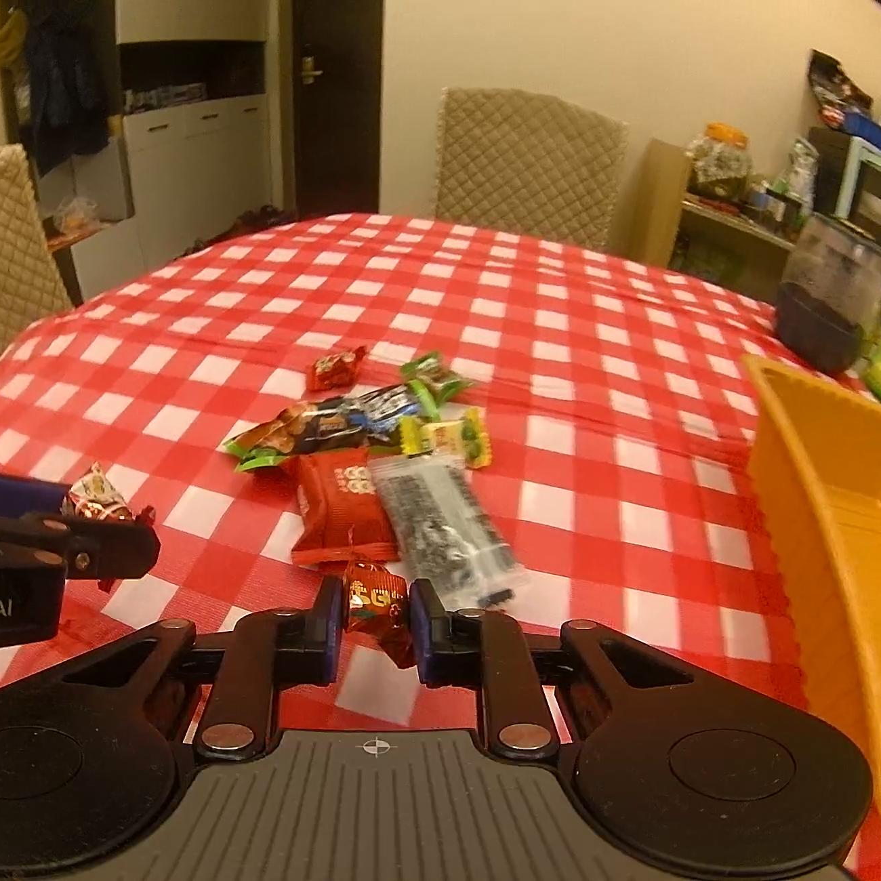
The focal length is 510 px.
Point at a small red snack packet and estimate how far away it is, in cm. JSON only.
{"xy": [333, 371], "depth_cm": 30.3}
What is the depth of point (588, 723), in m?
0.068
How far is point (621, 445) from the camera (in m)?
0.275
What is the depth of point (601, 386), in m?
0.320
